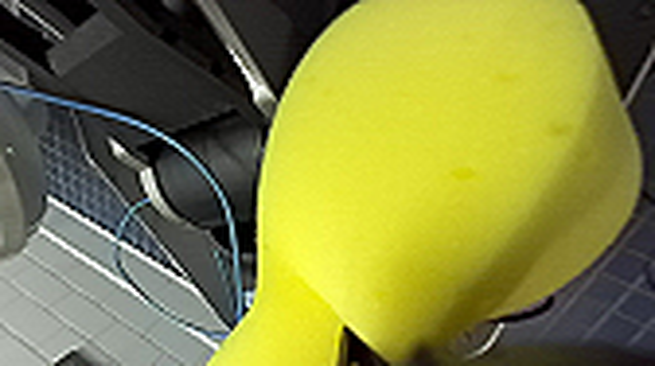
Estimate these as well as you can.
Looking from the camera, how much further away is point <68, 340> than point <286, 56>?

57.3 centimeters.

